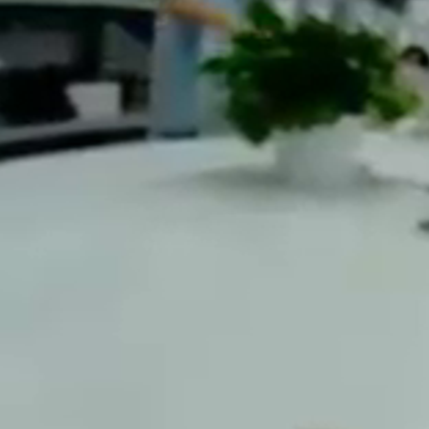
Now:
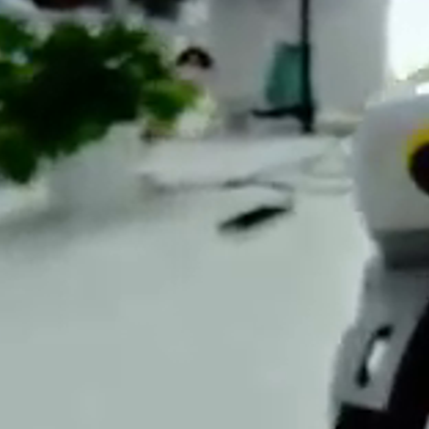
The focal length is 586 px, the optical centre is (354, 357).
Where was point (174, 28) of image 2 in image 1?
[401, 22]
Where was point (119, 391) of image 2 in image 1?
[330, 327]
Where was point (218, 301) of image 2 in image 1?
[412, 283]
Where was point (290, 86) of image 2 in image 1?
out of view
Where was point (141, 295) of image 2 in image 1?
[351, 264]
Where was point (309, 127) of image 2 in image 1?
out of view
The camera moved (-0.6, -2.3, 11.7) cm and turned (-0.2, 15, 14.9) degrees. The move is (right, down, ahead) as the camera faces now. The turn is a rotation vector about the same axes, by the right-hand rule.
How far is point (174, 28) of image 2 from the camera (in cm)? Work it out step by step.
Match in image 1: (401, 22)
Lens distortion: too large to triangulate
Depth ≈ 376.5 cm
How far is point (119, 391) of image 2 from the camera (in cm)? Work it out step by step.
Match in image 1: (330, 327)
Lens distortion: too large to triangulate
Depth ≈ 30.6 cm
